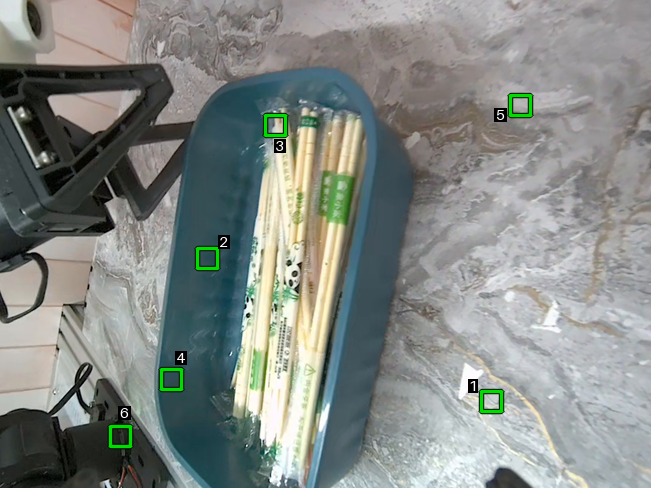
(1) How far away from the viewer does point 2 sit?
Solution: about 31 centimeters
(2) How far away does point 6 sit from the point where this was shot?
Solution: about 44 centimeters
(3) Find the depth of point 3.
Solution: about 29 centimeters
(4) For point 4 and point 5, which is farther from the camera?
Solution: point 4
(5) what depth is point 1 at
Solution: about 21 centimeters
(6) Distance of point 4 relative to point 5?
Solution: about 29 centimeters
